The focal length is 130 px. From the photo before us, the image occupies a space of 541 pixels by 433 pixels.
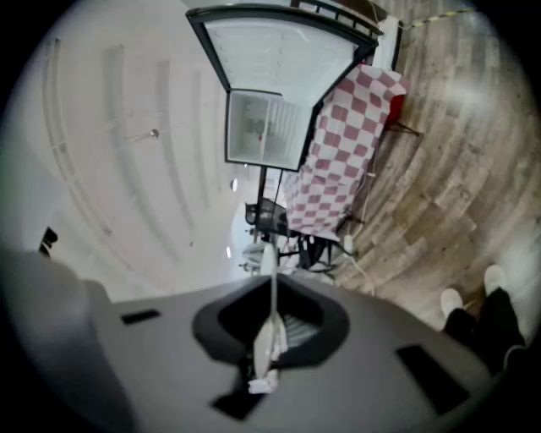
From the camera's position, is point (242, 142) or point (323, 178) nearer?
point (323, 178)

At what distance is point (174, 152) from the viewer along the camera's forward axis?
2744 millimetres

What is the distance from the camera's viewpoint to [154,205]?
93.98 inches

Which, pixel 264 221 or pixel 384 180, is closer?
pixel 384 180

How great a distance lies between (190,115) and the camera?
2.786 metres

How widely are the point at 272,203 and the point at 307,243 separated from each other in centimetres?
54.6

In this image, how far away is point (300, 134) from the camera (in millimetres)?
664

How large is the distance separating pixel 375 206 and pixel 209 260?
4.421 meters

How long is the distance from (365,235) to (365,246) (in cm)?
10.0

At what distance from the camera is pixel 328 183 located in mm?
692

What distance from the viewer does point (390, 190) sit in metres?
0.785

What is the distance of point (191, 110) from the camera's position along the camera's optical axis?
2717 mm

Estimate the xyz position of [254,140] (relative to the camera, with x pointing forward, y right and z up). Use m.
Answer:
(0.808, -0.127, 0.505)

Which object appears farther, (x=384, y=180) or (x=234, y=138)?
(x=384, y=180)

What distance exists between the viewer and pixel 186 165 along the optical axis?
130.85 inches

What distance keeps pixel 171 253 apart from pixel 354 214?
4.376 meters

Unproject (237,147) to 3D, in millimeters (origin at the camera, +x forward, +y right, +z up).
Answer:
(765, -237, 434)

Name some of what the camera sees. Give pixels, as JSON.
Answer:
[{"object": "fridge", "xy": [263, 128]}]
